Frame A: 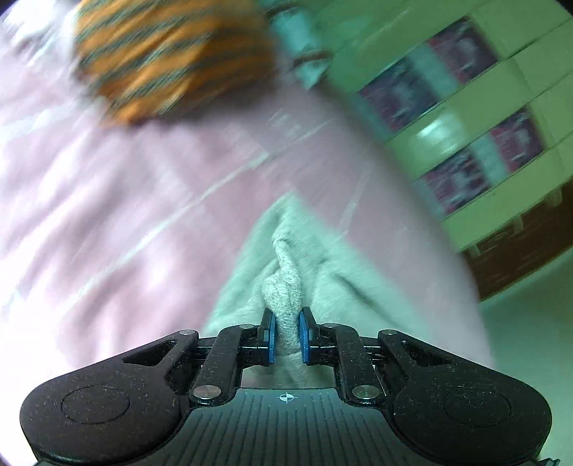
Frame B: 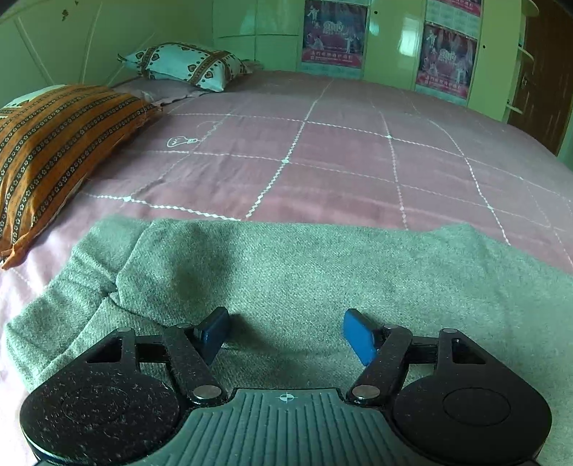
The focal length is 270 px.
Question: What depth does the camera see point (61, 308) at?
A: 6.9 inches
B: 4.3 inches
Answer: B

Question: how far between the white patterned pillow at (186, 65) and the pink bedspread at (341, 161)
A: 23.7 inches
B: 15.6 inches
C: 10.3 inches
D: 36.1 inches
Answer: A

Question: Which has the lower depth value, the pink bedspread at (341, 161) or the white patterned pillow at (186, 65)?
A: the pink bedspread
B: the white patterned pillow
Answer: A

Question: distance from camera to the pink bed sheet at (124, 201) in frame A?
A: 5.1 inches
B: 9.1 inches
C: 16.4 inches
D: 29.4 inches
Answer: A

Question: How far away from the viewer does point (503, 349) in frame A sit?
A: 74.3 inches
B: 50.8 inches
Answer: A

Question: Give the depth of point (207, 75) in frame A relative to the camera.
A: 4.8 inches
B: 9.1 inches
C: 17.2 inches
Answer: B

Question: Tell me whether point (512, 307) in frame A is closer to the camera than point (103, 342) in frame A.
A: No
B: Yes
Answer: A

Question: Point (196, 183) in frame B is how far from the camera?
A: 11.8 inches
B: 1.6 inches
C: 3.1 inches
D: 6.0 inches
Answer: A

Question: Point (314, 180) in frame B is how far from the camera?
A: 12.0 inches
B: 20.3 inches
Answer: A

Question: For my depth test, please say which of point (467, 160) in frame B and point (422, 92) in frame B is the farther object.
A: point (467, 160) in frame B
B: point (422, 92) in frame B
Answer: B

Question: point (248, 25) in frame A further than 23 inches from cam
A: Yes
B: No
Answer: B

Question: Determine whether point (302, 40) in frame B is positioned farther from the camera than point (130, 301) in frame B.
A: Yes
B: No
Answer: A

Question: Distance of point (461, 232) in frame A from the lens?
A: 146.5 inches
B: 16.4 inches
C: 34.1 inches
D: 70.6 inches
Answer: D

